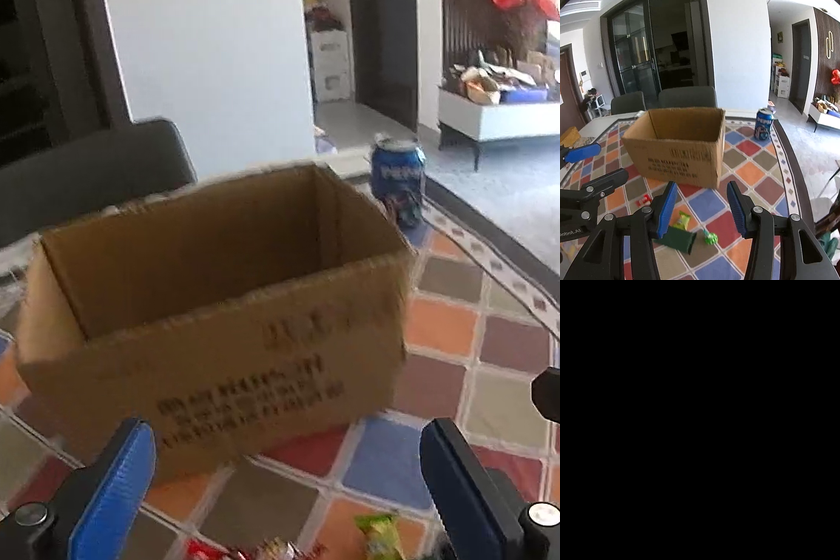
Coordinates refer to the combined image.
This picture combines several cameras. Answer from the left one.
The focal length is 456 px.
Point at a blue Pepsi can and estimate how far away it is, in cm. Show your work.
Position in the image: (398, 178)
Edge pixels: (369, 183), (424, 185)
Span in the image = sqrt((424 - 369)^2 + (185 - 183)^2) = 55 px
Actual span ≈ 6.2 cm
Depth = focal length * actual span / span in the image = 456 * 6.2 / 55 = 51.4 cm
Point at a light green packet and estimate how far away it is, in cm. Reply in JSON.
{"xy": [381, 544], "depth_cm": 24.7}
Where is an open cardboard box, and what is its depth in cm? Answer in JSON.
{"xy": [219, 314], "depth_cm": 22.3}
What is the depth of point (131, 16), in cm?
106.3
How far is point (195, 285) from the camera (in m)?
0.38
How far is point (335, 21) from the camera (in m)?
3.12
